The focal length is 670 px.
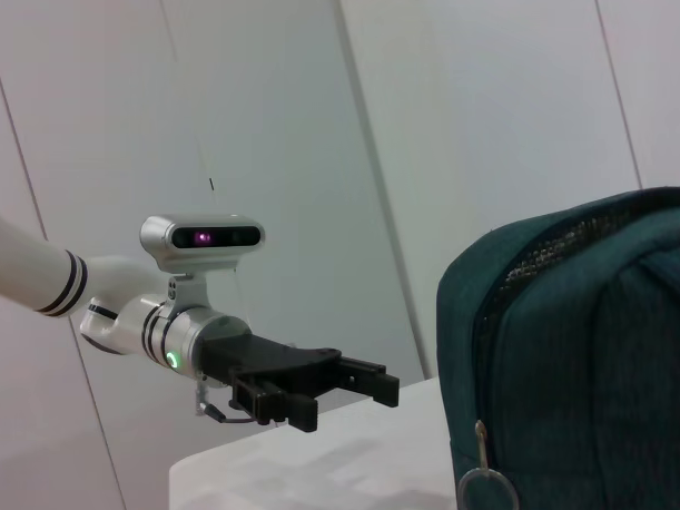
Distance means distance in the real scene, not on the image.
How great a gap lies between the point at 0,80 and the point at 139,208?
0.361 metres

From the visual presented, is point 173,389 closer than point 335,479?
No

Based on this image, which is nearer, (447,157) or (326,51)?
(447,157)

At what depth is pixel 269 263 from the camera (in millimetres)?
1401

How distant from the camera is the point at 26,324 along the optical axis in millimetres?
1355

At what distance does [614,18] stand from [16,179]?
1137 mm

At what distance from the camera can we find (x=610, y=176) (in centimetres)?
75.4

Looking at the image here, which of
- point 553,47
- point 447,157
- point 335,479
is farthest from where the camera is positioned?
point 447,157

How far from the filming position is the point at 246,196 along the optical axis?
4.566ft

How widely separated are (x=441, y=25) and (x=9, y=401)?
3.561 feet

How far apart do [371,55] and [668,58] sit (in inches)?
26.80

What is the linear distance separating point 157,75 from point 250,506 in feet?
3.356

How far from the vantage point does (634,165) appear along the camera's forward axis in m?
0.715

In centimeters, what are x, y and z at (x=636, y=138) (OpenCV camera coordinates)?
(30.7, -12.1, 70.5)

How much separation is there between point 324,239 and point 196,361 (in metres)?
0.913

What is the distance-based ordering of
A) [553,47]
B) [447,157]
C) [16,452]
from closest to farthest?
[553,47], [447,157], [16,452]

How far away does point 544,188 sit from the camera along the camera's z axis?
865mm

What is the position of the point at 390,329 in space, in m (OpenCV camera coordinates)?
(0.107, 0.158, 1.432)

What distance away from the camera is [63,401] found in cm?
136.7

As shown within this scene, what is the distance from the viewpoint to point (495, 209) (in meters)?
0.983

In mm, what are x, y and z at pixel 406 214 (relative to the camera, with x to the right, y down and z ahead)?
(129, -79, 1303)

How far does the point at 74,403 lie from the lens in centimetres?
136.9
